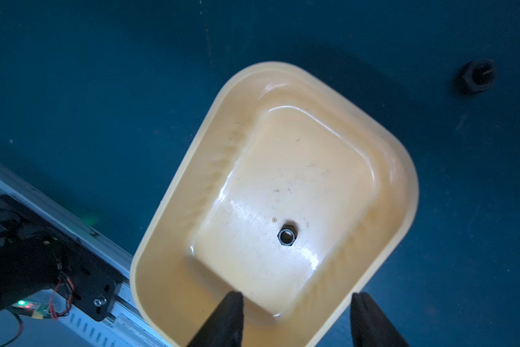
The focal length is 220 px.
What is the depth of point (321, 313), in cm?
18.3
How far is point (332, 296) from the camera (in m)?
0.183
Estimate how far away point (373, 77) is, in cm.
20.2
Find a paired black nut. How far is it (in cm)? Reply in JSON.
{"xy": [477, 76], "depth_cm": 18.7}
